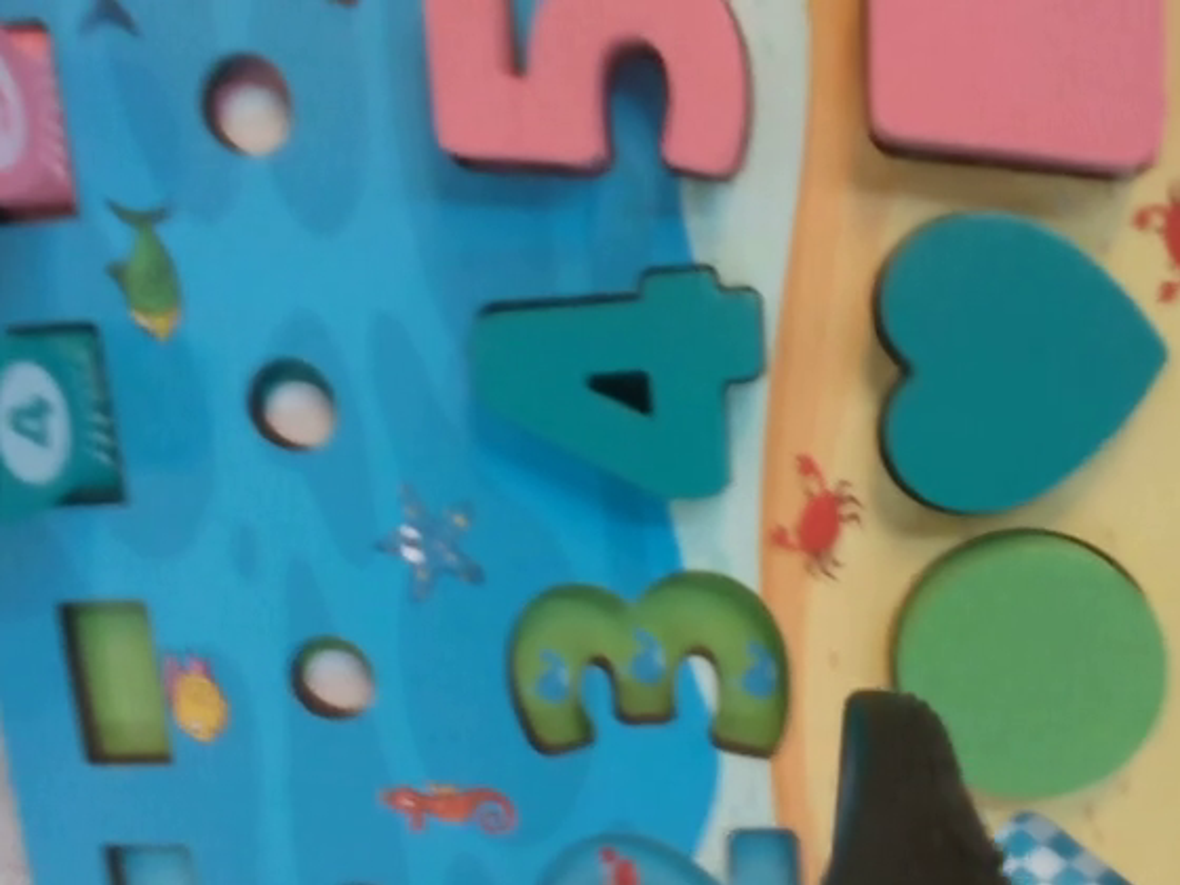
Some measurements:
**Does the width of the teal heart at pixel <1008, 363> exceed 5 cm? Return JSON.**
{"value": false}

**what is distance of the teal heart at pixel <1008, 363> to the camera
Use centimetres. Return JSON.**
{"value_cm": 16.1}

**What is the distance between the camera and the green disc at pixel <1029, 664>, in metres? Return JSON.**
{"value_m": 0.169}

